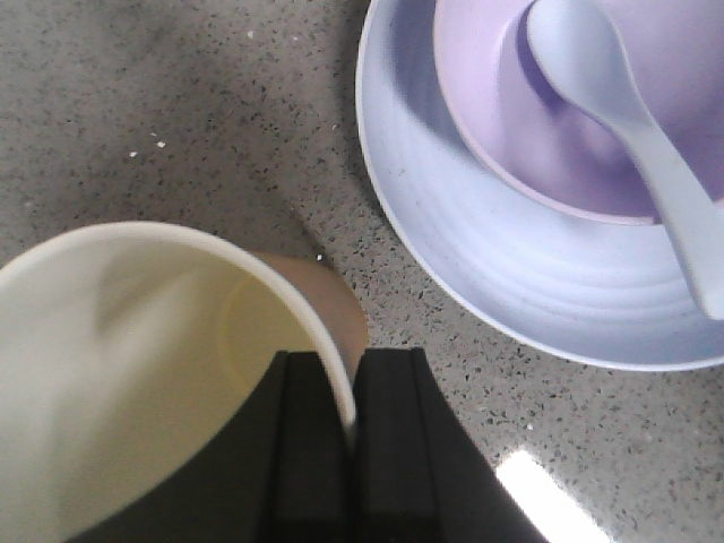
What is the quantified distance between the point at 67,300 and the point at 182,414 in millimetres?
58

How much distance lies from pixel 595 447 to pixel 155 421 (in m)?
0.187

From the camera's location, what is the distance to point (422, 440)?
0.267 feet

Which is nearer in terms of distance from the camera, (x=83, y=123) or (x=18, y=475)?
(x=18, y=475)

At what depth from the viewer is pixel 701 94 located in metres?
0.225

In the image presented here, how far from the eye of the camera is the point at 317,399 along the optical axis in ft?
0.299

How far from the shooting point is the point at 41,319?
131 mm

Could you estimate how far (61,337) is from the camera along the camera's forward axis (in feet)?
0.486

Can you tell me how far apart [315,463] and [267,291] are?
11.9cm

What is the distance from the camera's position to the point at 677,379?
0.247 m

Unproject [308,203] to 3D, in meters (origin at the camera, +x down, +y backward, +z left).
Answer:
(-0.022, -0.265, 0.020)

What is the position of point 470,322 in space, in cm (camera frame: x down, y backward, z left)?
(3.4, -25.5, -5.5)

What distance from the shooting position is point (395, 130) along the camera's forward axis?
0.805ft

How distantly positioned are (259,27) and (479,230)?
145 millimetres

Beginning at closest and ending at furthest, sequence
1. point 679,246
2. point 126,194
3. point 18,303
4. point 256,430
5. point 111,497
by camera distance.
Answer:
point 256,430 < point 18,303 < point 111,497 < point 679,246 < point 126,194

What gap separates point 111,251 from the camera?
116mm

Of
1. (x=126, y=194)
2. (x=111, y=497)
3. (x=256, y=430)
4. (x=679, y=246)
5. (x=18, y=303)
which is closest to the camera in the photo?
(x=256, y=430)

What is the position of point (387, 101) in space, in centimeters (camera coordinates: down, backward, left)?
(-6.5, -24.5, -1.7)

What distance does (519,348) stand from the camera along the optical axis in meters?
0.253

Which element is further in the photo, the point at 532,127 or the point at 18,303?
the point at 532,127

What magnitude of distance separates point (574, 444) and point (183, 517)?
227mm

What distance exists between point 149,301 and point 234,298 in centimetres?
3.5
